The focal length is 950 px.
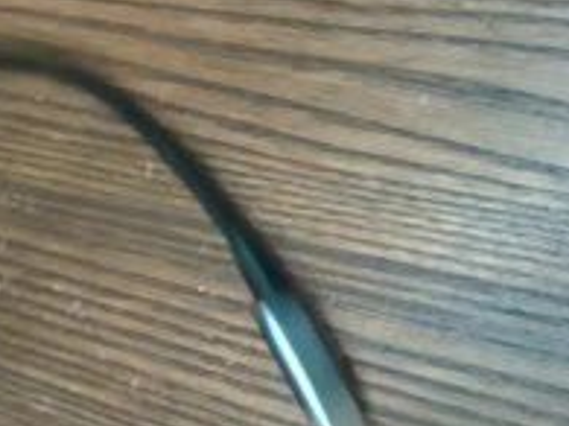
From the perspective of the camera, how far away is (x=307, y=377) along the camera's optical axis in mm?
184

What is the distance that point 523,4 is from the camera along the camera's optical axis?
17.1 centimetres

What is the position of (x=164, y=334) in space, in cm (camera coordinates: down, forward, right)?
(2.6, 19.7, -2.5)

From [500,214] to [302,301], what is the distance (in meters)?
0.04

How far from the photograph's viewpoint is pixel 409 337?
176mm

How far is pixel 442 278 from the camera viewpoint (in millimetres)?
174

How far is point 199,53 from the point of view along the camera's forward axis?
0.642ft

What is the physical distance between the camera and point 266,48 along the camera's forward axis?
7.49 inches

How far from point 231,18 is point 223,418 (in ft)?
0.26

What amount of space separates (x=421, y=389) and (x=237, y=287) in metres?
0.04

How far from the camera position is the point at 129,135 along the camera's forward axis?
20.2 cm

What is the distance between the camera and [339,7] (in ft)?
0.60

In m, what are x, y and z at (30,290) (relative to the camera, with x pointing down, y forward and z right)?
(0.018, 0.211, -0.057)

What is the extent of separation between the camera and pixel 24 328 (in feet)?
0.69

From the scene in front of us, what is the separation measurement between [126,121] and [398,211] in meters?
0.06

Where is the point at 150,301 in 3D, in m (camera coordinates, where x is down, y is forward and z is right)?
(0.019, 0.199, -0.028)

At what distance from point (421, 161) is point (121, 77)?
0.222ft
